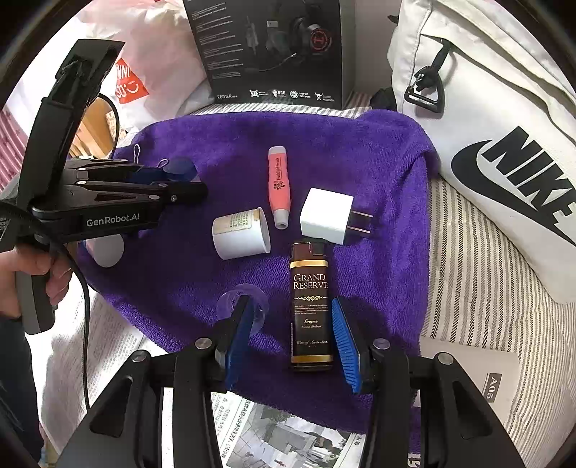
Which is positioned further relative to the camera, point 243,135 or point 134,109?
point 134,109

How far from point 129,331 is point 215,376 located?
0.429 feet

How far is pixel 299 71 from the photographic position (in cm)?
21.5

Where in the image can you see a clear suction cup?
[257,299]

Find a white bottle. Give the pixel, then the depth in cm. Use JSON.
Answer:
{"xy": [239, 234], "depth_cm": 12.8}

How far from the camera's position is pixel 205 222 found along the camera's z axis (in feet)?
0.558

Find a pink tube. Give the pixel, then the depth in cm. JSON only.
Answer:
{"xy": [279, 184], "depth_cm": 16.3}

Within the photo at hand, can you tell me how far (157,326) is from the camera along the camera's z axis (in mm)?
99

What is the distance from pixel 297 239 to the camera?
0.497ft

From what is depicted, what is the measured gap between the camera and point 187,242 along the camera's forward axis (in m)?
0.163

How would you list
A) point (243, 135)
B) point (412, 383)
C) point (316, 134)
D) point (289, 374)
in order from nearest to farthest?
1. point (412, 383)
2. point (289, 374)
3. point (316, 134)
4. point (243, 135)

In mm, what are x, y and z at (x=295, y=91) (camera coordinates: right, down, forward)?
(3, -204, 245)

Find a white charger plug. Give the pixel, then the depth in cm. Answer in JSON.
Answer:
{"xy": [326, 216], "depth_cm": 12.9}

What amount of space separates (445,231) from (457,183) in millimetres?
48

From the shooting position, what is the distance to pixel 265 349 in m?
0.118

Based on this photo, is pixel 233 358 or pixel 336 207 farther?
pixel 336 207

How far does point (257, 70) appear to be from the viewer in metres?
0.227

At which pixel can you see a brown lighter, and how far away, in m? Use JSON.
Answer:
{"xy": [310, 306], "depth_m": 0.119}

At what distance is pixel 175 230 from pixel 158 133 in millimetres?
170

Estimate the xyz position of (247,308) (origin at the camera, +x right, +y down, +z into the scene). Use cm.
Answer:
(-2.2, 3.1, 10.6)

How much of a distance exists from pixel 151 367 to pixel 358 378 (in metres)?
0.076

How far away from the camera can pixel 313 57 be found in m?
0.191
